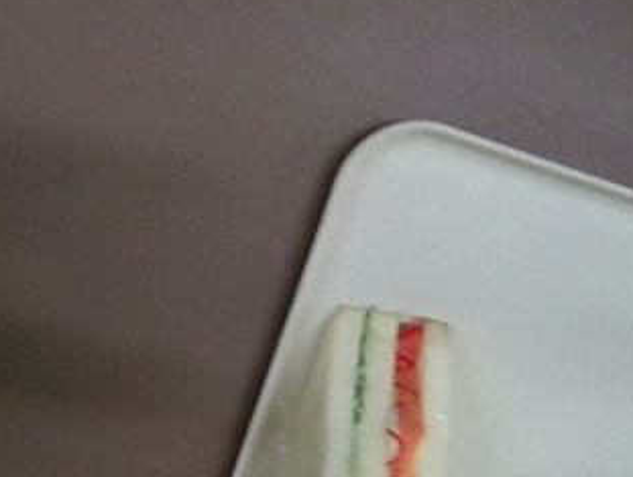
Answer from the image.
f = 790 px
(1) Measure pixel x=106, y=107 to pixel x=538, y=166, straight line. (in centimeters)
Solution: It's about 17.8 cm.
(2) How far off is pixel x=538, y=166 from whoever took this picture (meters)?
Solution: It's 0.341 m away.
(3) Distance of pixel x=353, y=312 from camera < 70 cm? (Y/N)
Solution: Y
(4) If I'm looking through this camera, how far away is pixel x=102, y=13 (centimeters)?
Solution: Approximately 31.0 cm.
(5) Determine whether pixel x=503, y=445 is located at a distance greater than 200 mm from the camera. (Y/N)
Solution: Y
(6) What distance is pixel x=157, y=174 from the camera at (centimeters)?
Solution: I'd say 32.3 cm.
